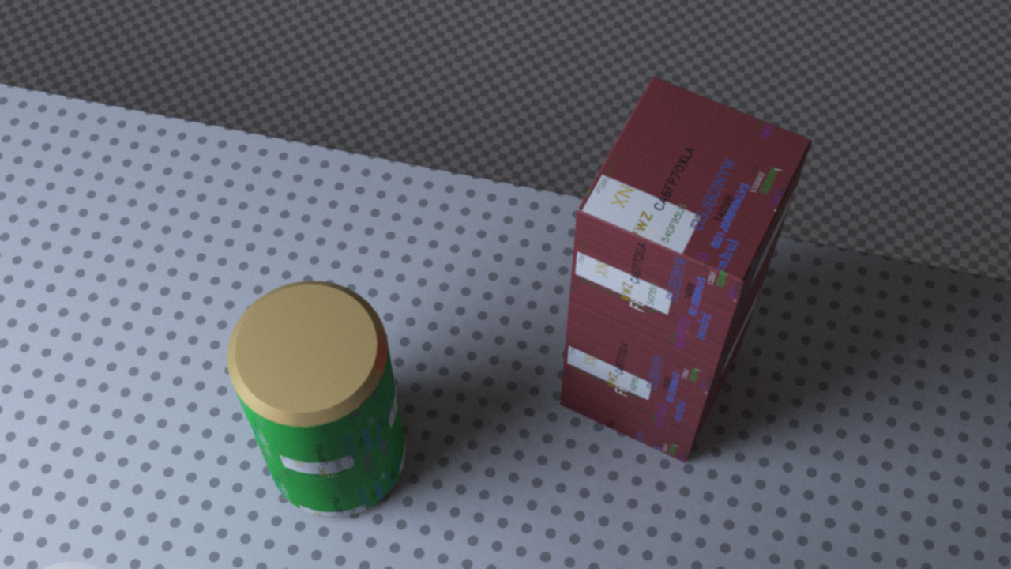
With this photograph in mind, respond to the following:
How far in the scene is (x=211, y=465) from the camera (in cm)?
67.5

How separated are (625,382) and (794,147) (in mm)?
146

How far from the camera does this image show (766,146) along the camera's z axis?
0.54m

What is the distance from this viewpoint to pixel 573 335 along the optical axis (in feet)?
2.02

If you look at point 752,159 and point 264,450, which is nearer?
point 752,159

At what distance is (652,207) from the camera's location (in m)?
0.53

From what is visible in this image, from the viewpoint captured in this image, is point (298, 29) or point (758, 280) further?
point (298, 29)

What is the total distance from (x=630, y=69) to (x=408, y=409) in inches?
42.22

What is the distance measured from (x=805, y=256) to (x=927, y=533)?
0.510ft

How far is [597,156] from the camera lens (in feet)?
5.36

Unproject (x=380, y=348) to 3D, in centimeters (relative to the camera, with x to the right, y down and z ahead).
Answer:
(-5.1, 2.6, 57.1)

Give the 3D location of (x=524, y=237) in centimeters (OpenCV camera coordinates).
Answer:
(1.0, -2.5, 73.5)

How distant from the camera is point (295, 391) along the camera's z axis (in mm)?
561

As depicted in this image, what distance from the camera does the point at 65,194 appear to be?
0.75 meters

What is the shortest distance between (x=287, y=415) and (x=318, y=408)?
13 millimetres

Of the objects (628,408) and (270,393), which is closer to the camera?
(270,393)

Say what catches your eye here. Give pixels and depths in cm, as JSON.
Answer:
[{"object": "box", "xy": [673, 262], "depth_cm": 52.2}]

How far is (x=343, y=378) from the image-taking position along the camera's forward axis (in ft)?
1.85
